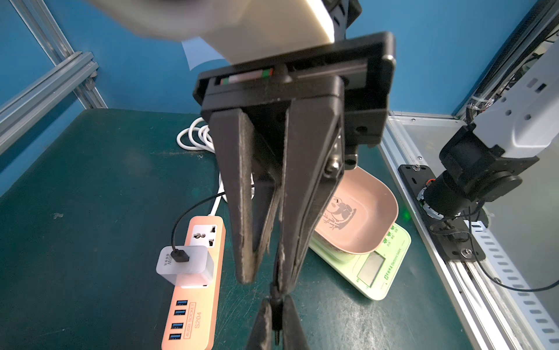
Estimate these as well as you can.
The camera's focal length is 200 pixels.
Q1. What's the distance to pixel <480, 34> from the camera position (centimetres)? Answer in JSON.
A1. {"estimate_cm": 42.9}

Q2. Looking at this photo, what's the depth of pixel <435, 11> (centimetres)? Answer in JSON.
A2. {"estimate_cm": 39.4}

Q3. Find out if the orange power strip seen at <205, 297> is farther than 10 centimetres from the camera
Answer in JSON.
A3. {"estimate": true}

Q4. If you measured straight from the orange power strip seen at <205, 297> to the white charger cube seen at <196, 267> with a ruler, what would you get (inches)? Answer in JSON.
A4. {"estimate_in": 2.0}

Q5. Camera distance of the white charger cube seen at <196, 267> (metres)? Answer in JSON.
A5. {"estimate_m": 0.203}

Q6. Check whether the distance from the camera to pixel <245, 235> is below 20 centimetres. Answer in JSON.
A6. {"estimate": true}

